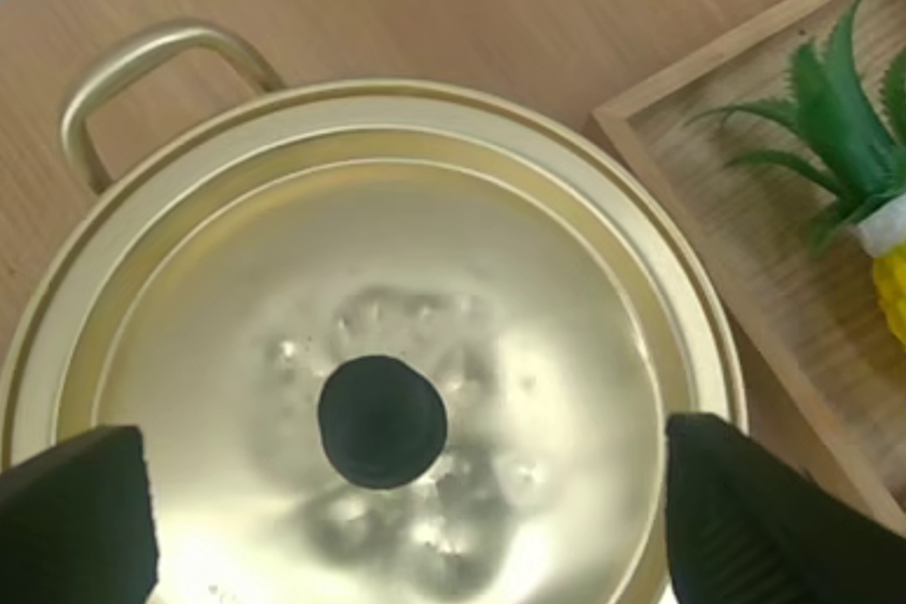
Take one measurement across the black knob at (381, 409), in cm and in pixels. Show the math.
Real span ≈ 2.8 cm
Opposite edges: (381, 357), (381, 488)
Span in pixels = 488 - 357 = 131 px
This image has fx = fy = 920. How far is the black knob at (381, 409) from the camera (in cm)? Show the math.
Depth = focal length × real span / span in pixels = 920 × 2.8 / 131 = 19.7 cm
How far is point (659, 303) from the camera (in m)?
0.224
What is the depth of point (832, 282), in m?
0.298
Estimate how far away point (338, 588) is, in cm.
20.0
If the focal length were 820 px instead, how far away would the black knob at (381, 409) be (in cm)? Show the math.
Depth = focal length × real span / span in pixels = 820 × 2.8 / 131 = 17.5 cm
